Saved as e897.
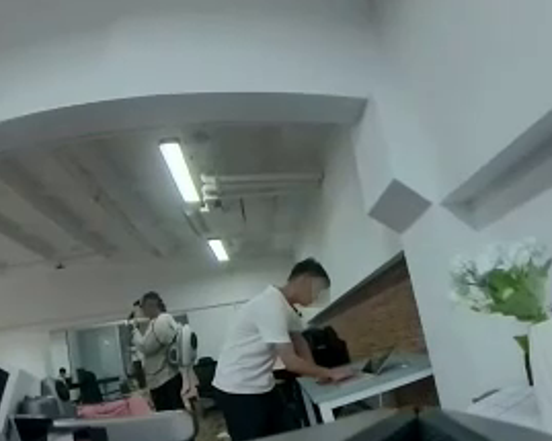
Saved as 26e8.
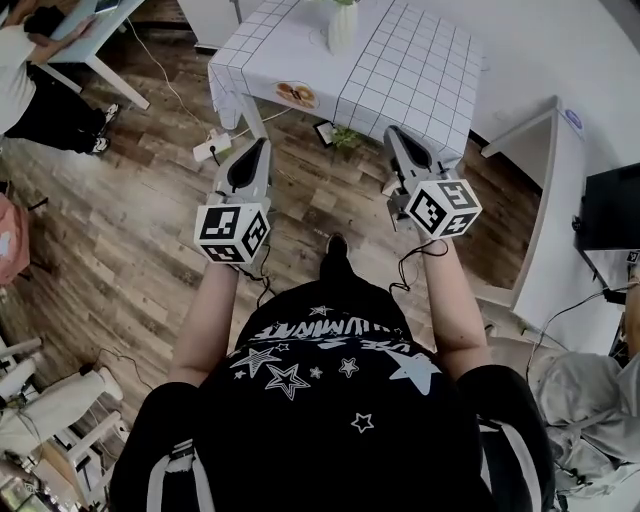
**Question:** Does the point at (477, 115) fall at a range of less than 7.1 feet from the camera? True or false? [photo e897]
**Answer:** true

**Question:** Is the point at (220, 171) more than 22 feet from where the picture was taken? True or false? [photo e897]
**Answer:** false

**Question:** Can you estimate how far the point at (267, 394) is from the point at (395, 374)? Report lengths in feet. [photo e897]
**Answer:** 2.3

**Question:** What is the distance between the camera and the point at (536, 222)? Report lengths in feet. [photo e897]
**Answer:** 2.5

